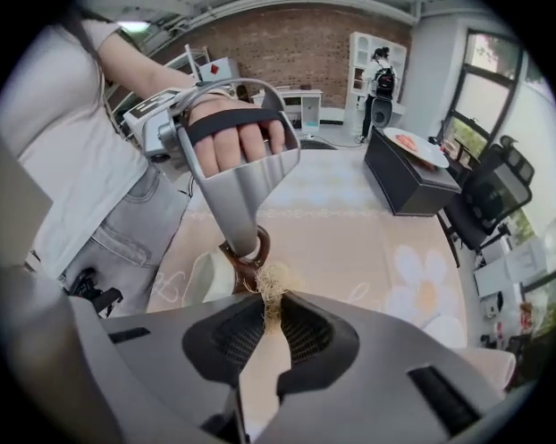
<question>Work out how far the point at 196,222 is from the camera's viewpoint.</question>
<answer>0.9 feet</answer>
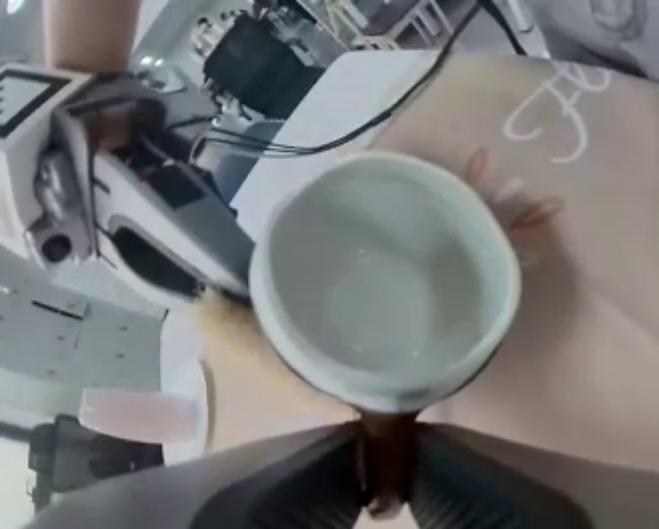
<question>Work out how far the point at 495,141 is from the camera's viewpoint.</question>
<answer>0.5 feet</answer>
